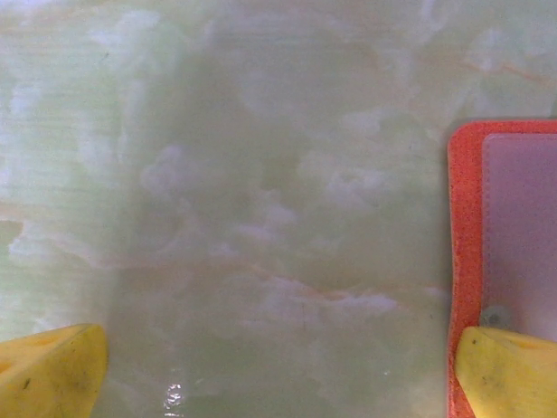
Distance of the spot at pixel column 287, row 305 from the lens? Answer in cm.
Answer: 9.5
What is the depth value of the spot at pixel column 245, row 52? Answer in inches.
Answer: 3.8
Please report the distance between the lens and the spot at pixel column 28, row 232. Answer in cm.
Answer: 9.6
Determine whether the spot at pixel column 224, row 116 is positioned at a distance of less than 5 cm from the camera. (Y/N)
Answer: N
